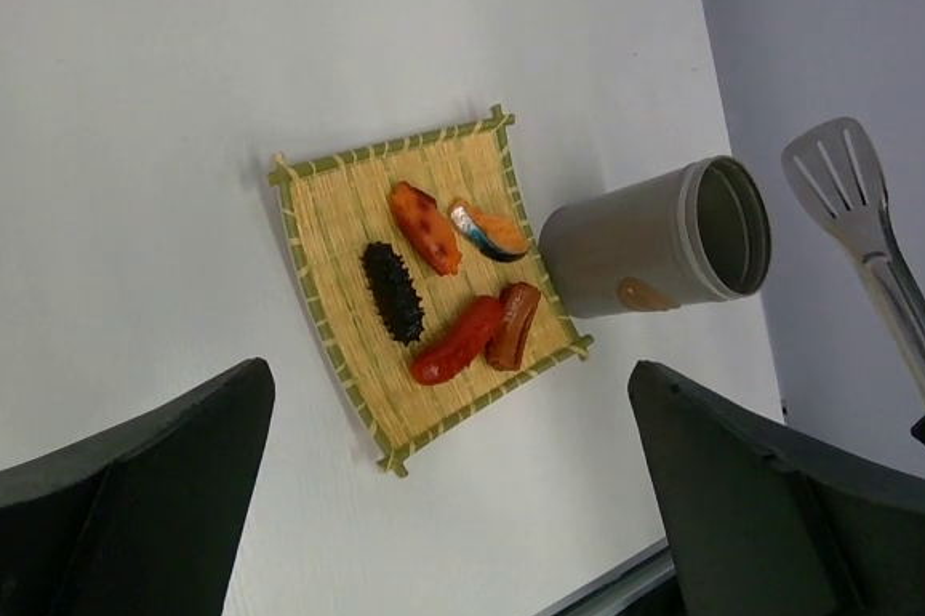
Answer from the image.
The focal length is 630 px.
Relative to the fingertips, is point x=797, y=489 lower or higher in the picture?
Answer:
lower
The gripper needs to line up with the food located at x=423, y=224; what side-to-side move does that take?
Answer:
left by 0.028 meters
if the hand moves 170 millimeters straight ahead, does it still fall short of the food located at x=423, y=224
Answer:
yes
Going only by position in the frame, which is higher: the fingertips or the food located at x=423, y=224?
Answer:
the food located at x=423, y=224
